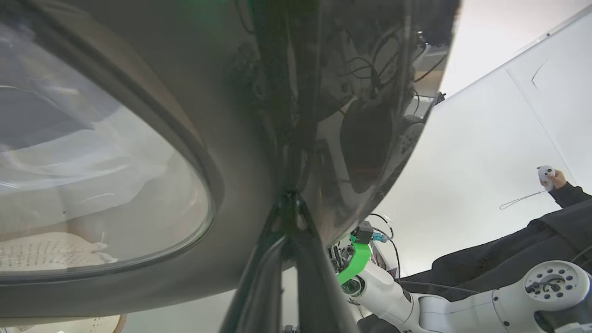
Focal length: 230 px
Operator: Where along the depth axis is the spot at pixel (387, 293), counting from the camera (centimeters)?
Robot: Its depth is about 36.7cm.
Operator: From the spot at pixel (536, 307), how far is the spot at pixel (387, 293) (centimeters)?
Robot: They're about 19.7cm apart.
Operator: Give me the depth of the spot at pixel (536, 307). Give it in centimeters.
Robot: I'd say 28.4cm.
